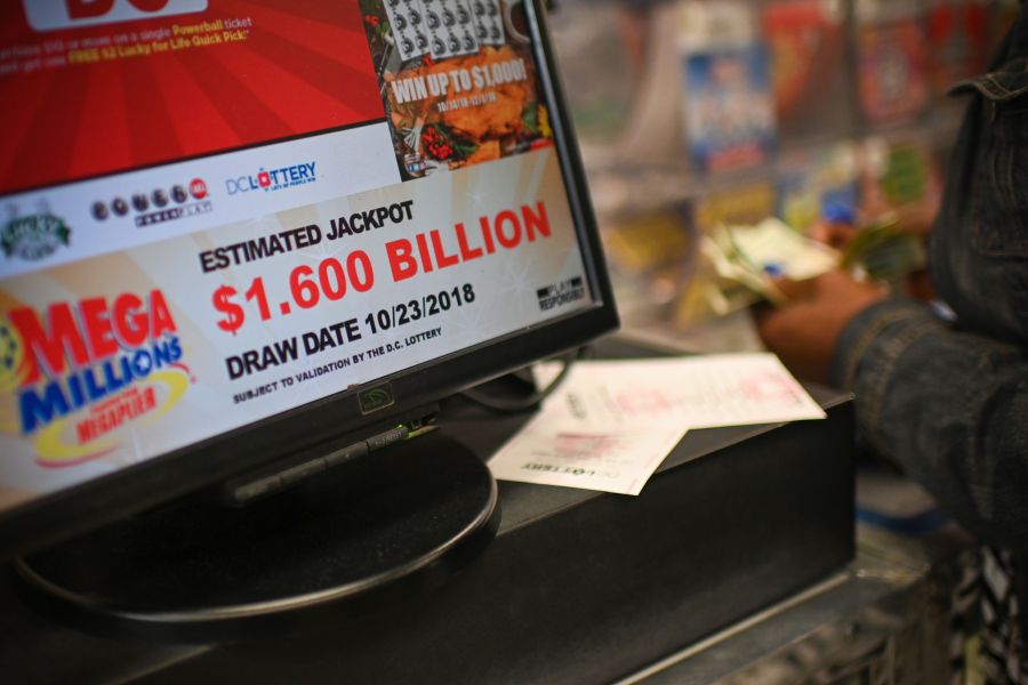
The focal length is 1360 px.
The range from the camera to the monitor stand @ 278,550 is 66cm.
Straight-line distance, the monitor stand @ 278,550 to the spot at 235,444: 6cm.
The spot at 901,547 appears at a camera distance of 83cm.
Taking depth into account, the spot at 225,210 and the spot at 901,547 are 46cm apart.
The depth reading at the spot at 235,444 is 64cm.
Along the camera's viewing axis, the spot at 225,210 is 64cm out.
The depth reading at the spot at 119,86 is 62cm.
